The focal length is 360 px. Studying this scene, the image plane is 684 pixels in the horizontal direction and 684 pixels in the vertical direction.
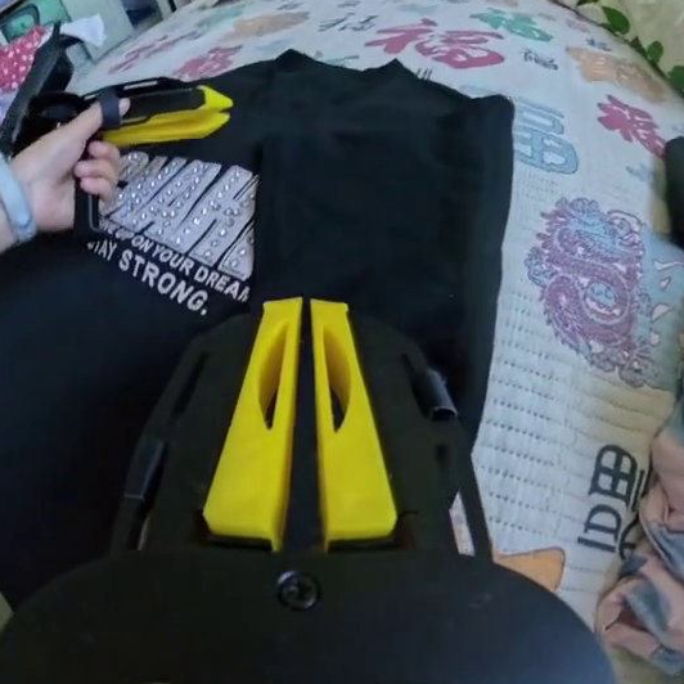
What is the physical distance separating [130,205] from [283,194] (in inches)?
6.59

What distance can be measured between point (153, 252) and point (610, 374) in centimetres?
35.8

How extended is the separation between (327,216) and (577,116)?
333mm

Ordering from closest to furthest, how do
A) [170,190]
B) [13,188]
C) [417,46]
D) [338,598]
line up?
[338,598] → [13,188] → [170,190] → [417,46]

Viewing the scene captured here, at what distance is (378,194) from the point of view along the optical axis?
269 millimetres

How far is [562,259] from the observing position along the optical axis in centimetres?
24.1

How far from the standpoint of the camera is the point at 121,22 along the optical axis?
1490mm

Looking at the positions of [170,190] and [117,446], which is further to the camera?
[170,190]

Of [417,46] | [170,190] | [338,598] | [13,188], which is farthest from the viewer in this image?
[417,46]

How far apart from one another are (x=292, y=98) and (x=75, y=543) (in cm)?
46.9

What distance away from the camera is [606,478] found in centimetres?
18.1

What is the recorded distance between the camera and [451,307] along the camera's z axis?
0.224 m

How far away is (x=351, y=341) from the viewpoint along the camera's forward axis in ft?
0.327

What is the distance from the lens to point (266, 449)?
72mm

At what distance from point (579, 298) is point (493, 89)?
0.927 feet

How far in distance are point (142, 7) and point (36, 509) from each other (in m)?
3.107

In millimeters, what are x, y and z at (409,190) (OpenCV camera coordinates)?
(55, -118, 267)

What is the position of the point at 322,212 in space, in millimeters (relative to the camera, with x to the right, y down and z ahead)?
(-14, -100, 266)

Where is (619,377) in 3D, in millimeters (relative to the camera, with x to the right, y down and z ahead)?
(188, 27, 204)

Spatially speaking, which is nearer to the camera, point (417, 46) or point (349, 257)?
point (349, 257)

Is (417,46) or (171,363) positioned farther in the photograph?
(417,46)

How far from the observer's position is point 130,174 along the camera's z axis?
1.093ft

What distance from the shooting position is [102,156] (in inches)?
9.35
